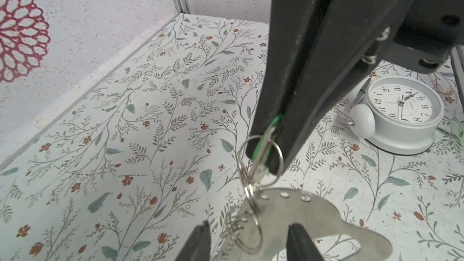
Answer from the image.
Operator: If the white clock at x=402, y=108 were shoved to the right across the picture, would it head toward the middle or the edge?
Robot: the edge
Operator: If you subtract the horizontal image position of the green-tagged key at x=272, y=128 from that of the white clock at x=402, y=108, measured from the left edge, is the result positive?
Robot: yes
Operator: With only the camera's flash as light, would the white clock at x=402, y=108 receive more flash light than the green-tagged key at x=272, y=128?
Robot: no
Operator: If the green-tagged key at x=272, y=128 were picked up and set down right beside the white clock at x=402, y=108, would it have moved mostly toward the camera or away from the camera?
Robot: away from the camera
